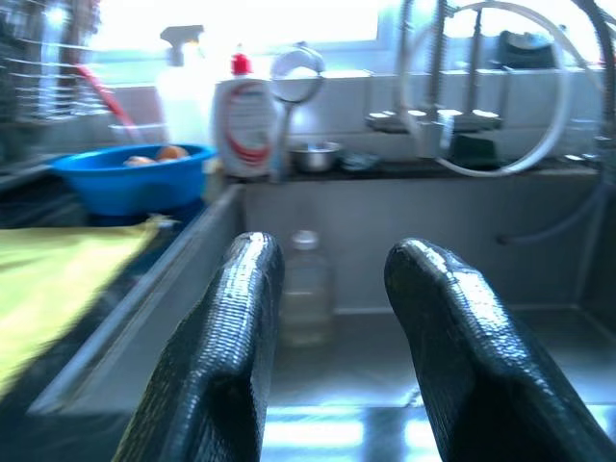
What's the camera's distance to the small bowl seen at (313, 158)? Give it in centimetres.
Maybe 54 cm.
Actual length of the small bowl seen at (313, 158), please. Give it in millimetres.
I make the small bowl seen at (313, 158) about 66 mm.
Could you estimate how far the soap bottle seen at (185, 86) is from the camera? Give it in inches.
It's about 21 in away.
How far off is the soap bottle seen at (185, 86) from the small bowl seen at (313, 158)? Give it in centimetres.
20 cm or so.
